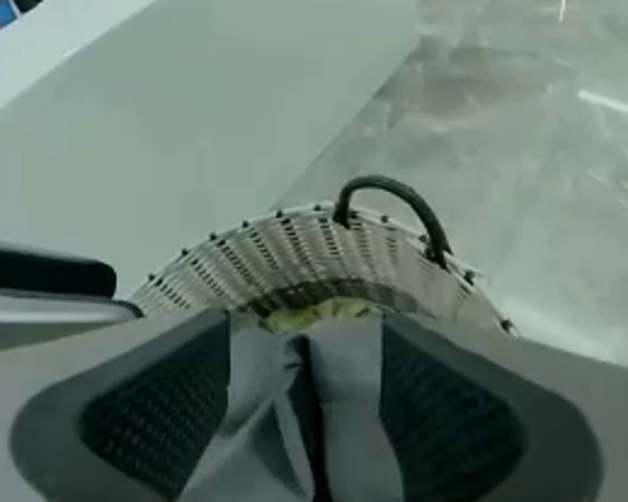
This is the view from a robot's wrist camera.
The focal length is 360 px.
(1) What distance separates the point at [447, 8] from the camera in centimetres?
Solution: Close to 120.2 centimetres.
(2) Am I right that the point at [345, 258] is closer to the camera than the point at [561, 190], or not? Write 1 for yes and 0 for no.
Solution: 1
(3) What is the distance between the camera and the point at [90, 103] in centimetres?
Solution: Somewhere near 44.3 centimetres.
